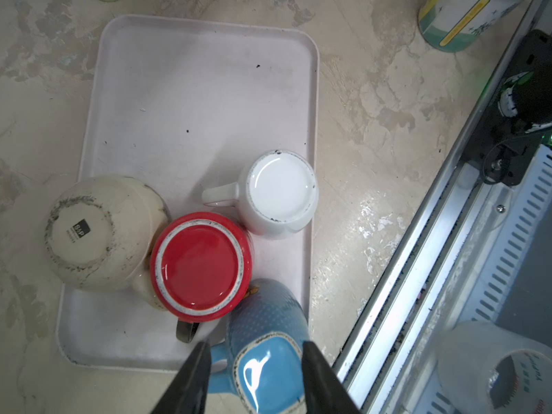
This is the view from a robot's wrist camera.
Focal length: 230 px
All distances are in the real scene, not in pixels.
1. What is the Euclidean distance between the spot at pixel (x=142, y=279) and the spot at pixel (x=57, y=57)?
Straight line: 29.7 cm.
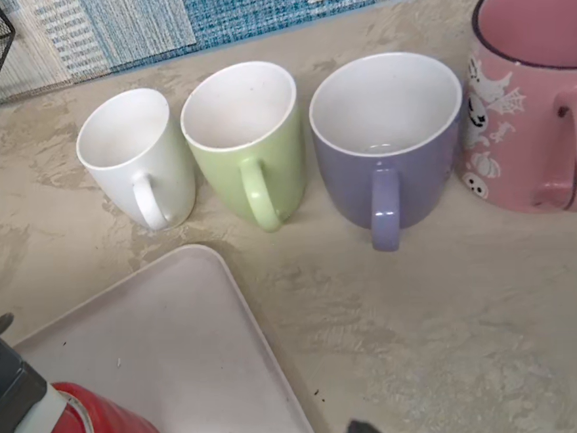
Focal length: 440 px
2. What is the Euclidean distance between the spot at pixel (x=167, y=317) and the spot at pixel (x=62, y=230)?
Straight line: 16.5 cm.
